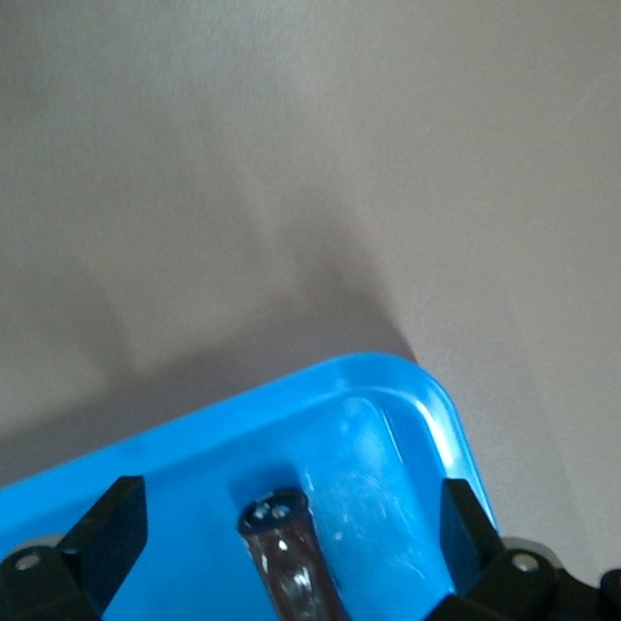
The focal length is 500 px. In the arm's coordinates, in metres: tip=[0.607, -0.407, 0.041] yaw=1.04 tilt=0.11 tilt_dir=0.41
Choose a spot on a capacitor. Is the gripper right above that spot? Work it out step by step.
Capacitor: at (286, 550)
Where the gripper would land: (290, 448)
Offset right in the picture ≈ -0.003 m
Offset up in the picture ≈ -0.028 m
Picture right, in the arm's axes = (cos(yaw), sin(yaw)) = (cos(1.04), sin(1.04)) = (0.506, 0.862)
Picture up, in the arm's axes = (-sin(yaw), cos(yaw)) = (-0.862, 0.506)
Move = offset right × picture right + offset up × picture up = -0.003 × (0.506, 0.862) + (-0.028) × (-0.862, 0.506) = (0.023, -0.017) m
New position = tip + move = (0.607, -0.407) + (0.023, -0.017) = (0.630, -0.424) m
Distance to move = √(0.023² + (-0.017)²) = 0.029 m
Lined up (within 0.02 m)? 0.029 ≥ 0.02, so no
